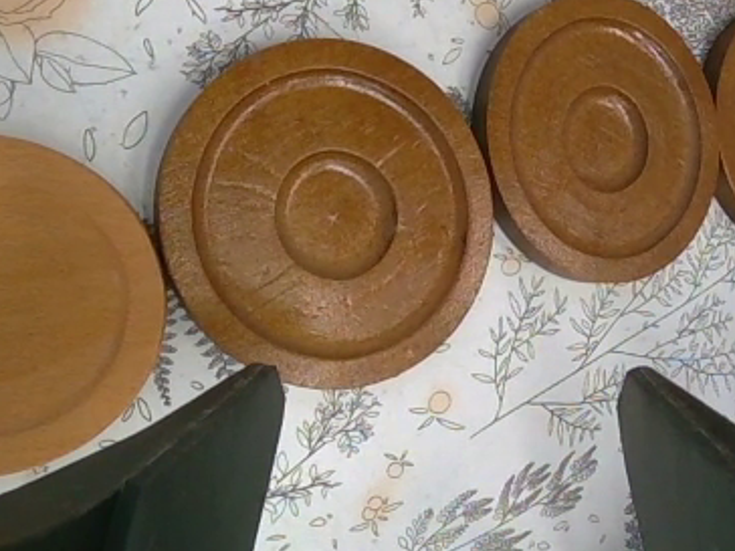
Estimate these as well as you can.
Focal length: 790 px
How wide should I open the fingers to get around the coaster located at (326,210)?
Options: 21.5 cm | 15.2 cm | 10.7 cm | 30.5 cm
10.7 cm
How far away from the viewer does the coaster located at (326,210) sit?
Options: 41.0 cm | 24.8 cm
24.8 cm
